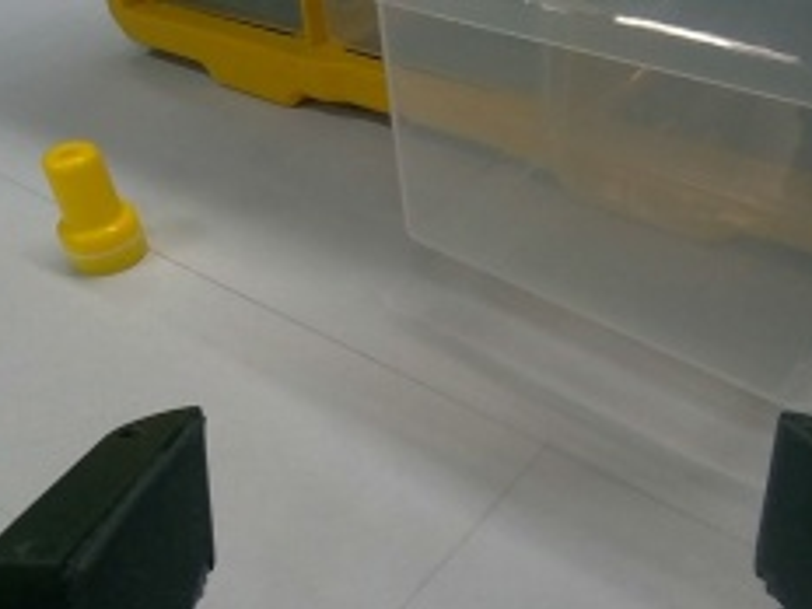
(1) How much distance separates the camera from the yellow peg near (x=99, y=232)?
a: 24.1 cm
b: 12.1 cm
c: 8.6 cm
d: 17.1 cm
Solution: a: 24.1 cm
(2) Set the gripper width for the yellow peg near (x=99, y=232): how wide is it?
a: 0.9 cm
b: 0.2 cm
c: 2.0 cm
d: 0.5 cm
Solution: c: 2.0 cm
